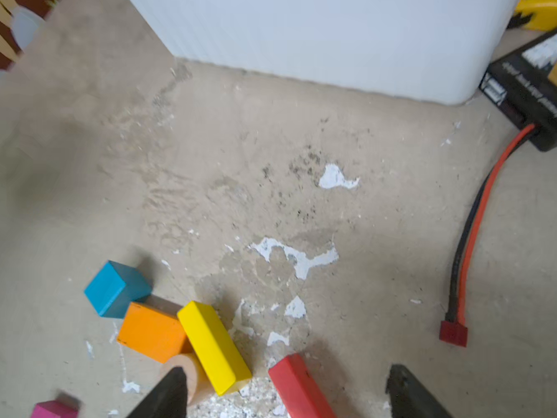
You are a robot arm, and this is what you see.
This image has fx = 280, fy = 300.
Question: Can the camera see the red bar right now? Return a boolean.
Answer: True

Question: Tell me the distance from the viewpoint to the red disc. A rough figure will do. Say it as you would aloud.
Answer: Red disc not visible.

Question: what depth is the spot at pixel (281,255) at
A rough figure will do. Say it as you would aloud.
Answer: Eight inches.

